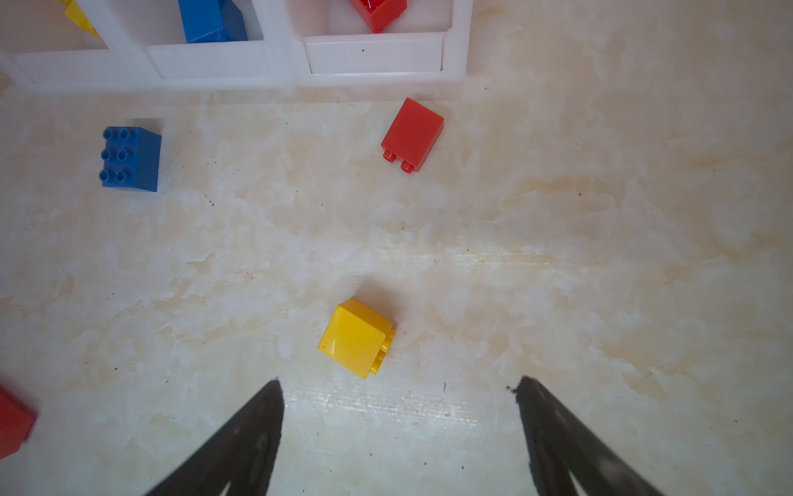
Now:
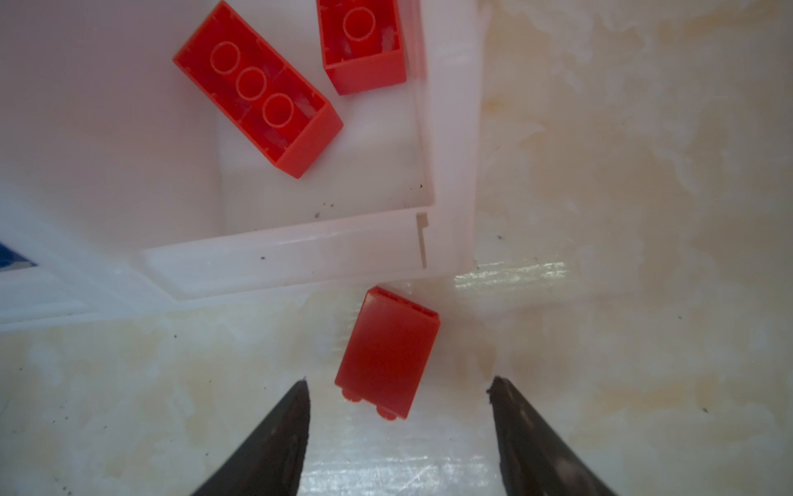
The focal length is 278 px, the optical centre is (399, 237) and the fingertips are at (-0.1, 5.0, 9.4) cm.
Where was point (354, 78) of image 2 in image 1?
out of view
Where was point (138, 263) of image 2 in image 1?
[303, 43]
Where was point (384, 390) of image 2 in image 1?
[408, 149]
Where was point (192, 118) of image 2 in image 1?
out of view
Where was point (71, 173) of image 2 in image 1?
out of view
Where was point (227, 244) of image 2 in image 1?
[347, 39]
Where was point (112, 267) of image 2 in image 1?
[293, 40]
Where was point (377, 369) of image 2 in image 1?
[406, 136]
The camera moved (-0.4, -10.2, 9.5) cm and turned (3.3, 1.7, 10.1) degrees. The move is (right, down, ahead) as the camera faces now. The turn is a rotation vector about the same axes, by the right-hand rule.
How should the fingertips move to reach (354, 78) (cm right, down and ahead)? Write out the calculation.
In image 1: out of view, so can't triangulate
Estimated depth ≈ 11.5 cm
Right of the camera ≈ -1.9 cm
Down from the camera ≈ -6.1 cm
From the fingertips = (right, down, depth) − fingertips = (-1.9, -6.1, 11.5) − (-0.1, 5.0, 9.4) = (-1.8, -11.1, 2.1) cm
Between the fingers? no
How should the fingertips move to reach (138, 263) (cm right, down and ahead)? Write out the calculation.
In image 1: (303, 43)
Lens distortion: small, but non-square pixels can throw off triangulation
Estimated depth ≈ 8.8 cm
Right of the camera = (x − centre x) × depth ÷ focal length = (138 − 399) × 8.8 ÷ 278 = -8.3 cm
Down from the camera = (y − centre y) × depth ÷ focal length = (263 − 237) × 8.8 ÷ 278 = 0.8 cm
From the fingertips = (right, down, depth) − fingertips = (-8.3, 0.8, 8.8) − (-0.1, 5.0, 9.4) = (-8.2, -4.2, -0.6) cm
Between the fingers? no
